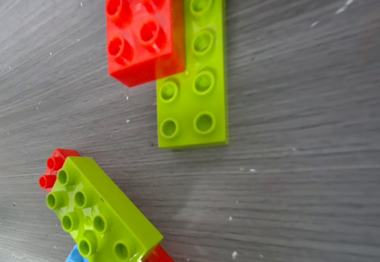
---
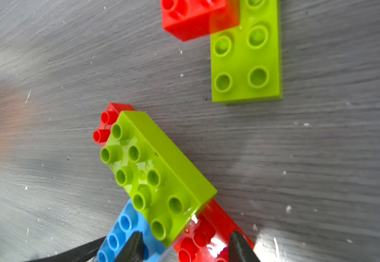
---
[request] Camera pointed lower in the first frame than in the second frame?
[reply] no
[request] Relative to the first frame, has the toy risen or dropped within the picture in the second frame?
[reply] risen
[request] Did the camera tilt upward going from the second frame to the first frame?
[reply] yes
